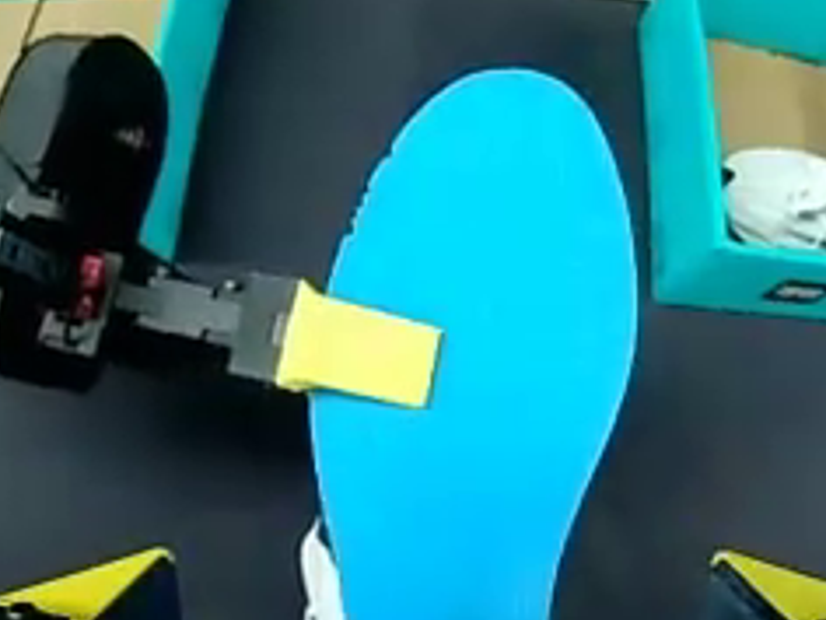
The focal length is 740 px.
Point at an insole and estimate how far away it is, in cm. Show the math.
Position in the image: (488, 232)
Opposite edges: (315, 453), (582, 492)
Size in pixels = √((582 - 315)² + (492 - 453)²) = 270 px
Real size ≈ 7.3 cm
Depth = focal length × real size / size in pixels = 740 × 7.3 / 270 = 20.0 cm
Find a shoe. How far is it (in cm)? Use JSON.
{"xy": [792, 197], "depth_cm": 57.3}
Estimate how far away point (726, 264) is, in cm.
51.9
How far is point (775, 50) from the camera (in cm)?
70.4
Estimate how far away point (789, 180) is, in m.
0.583
